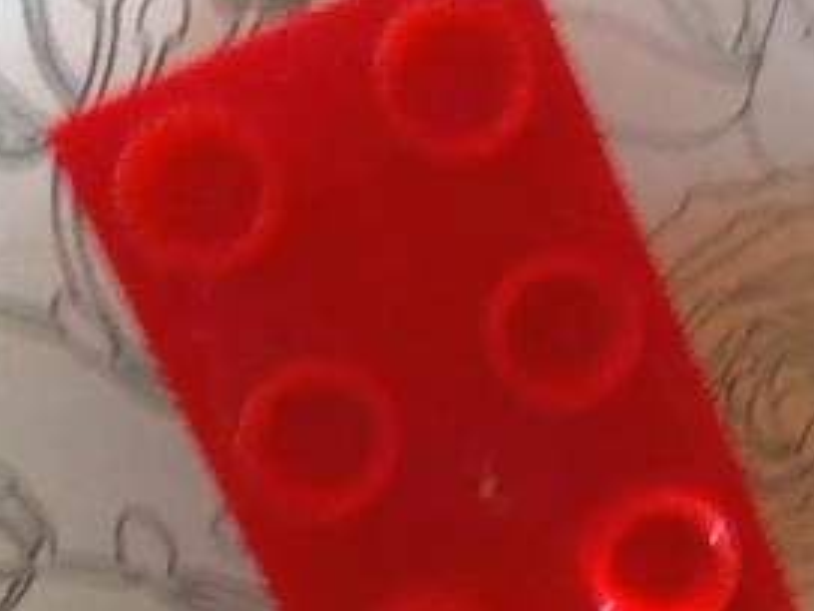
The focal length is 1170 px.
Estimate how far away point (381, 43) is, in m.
0.068
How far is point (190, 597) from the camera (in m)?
0.093
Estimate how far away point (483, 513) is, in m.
0.072
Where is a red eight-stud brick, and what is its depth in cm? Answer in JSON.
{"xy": [459, 438], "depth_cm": 7.2}
